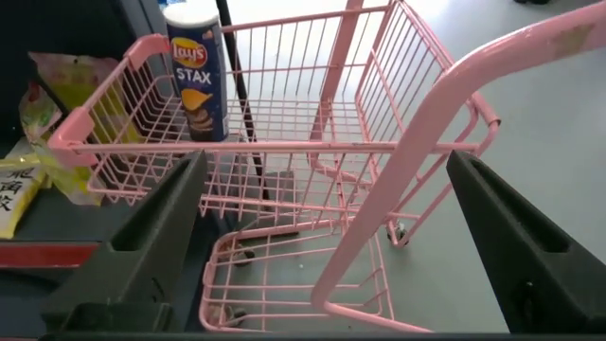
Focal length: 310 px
Which has the larger distance to the camera, the cart at (283, 147) or the spot at (521, 136)? -> the spot at (521, 136)
Find the distance between the spot at (158, 95) and the camera. A rough figure will do. -> 59cm
the spot at (565, 114) or the spot at (434, 225) nearer to camera -> the spot at (434, 225)
Determine whether the spot at (216, 118) is positioned farther from the camera than the spot at (550, 123). Reply YES or NO. -> NO
